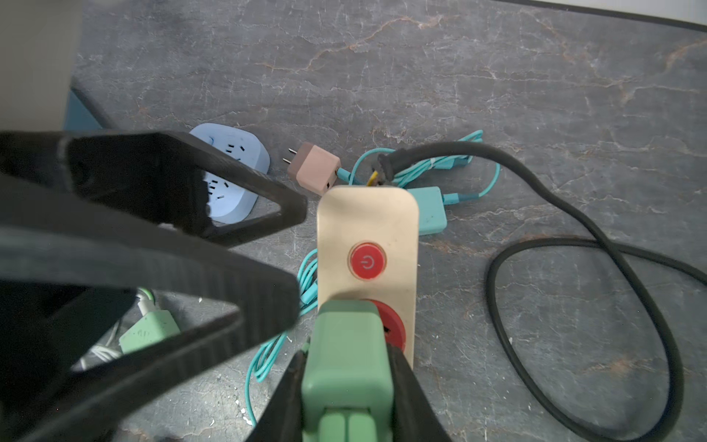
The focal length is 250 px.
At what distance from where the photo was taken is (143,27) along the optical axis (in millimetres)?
394

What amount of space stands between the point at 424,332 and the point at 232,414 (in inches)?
7.56

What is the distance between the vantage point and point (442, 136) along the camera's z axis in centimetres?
28.3

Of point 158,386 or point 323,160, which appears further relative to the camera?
point 323,160

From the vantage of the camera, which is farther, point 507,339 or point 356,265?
point 507,339

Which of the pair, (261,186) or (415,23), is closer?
(261,186)

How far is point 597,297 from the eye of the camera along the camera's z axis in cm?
22.2

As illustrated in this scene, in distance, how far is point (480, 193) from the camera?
0.248m

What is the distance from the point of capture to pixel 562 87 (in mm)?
283

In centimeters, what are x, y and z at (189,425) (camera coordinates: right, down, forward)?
(-14.7, 18.0, 23.1)

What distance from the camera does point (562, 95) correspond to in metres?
0.280

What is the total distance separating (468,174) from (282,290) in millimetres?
260

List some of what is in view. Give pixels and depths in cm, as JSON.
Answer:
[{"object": "power strip", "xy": [367, 218], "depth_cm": 11.1}]

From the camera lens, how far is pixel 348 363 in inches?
2.82

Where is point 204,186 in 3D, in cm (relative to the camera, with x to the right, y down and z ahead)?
(-7.8, -1.7, 13.7)

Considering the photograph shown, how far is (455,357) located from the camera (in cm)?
22.2

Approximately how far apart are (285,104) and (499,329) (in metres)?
0.331

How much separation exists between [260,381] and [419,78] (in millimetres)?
352
